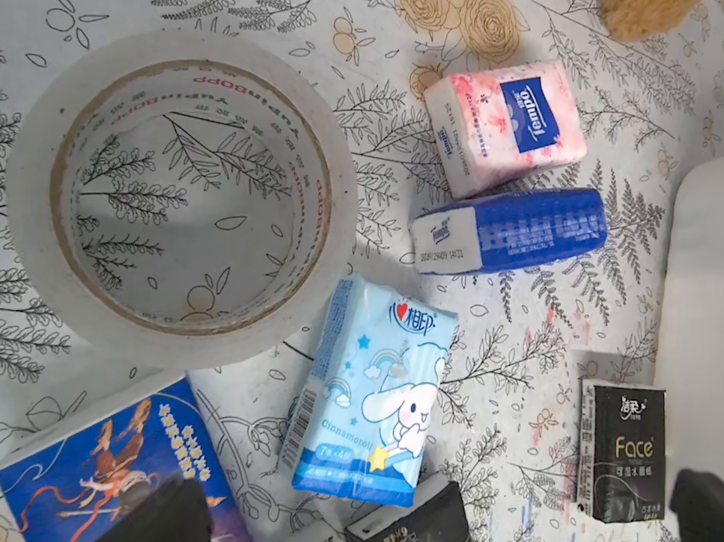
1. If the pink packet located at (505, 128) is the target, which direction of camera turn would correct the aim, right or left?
right
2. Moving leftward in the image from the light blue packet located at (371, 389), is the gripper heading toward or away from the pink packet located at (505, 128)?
away from
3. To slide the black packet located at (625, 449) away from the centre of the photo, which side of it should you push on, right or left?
left
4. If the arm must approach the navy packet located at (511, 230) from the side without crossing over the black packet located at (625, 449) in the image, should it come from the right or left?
left
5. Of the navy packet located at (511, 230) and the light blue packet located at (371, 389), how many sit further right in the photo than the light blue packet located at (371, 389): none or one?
one
